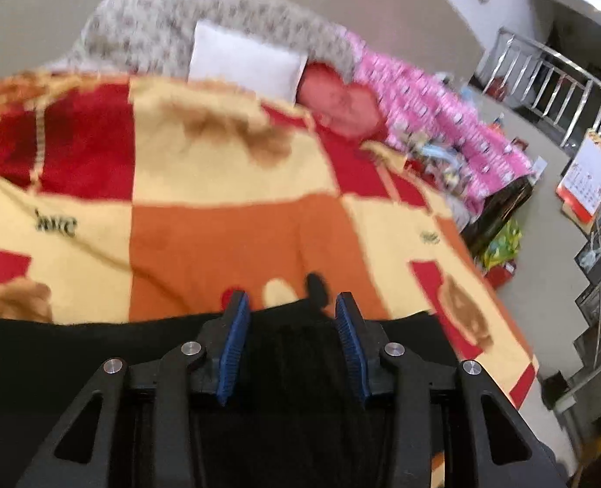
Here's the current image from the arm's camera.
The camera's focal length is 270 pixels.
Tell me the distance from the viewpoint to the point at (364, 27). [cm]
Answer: Around 108 centimeters
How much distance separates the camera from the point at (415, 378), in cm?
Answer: Around 6 centimeters
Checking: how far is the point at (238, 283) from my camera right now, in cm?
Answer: Around 21 centimeters
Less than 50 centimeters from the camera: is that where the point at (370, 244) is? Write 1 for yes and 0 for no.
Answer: 1
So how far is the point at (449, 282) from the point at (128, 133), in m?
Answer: Around 0.47 meters
